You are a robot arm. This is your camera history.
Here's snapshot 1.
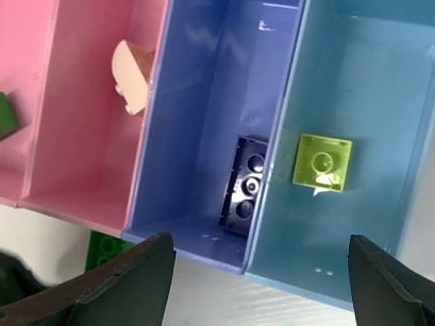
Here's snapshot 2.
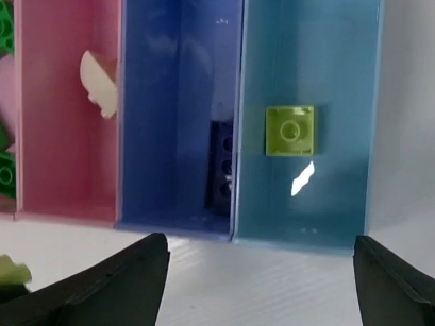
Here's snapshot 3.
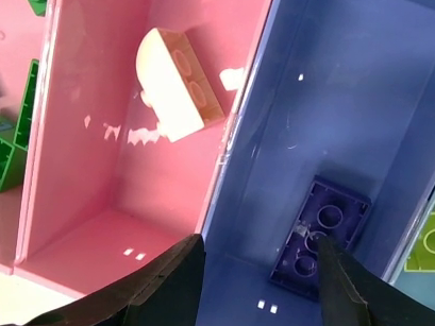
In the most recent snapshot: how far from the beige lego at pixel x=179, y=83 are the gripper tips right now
8.3cm

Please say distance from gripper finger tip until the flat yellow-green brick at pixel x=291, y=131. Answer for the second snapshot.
13.5cm

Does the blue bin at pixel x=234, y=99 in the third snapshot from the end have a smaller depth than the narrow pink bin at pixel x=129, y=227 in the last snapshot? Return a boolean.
false

